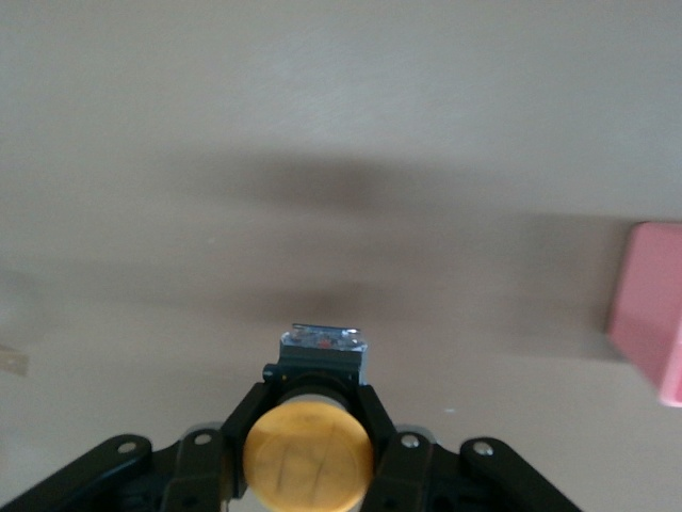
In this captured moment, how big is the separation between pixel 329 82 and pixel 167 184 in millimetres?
129

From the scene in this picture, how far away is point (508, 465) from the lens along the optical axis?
0.104 m

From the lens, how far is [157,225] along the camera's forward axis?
11.36 inches

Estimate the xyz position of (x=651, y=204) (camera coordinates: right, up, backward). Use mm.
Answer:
(217, 38, -288)

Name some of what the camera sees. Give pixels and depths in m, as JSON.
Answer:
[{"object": "yellow button", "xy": [309, 462], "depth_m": 0.120}]

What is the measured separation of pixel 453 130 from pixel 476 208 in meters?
0.056

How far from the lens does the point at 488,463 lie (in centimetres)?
10.4

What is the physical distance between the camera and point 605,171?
0.923ft

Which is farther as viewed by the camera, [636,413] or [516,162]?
[636,413]

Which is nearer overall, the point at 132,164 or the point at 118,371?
the point at 132,164

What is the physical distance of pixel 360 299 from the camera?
30.4 cm

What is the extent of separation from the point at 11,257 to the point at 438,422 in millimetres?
346

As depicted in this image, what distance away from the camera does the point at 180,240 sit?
0.957 ft

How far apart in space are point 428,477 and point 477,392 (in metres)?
0.241

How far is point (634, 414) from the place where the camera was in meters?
0.333

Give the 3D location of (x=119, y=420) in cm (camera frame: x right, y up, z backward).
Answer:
(-18.1, -13.2, -33.1)

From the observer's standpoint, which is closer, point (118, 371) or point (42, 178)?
point (42, 178)

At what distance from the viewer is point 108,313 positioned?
0.306 metres
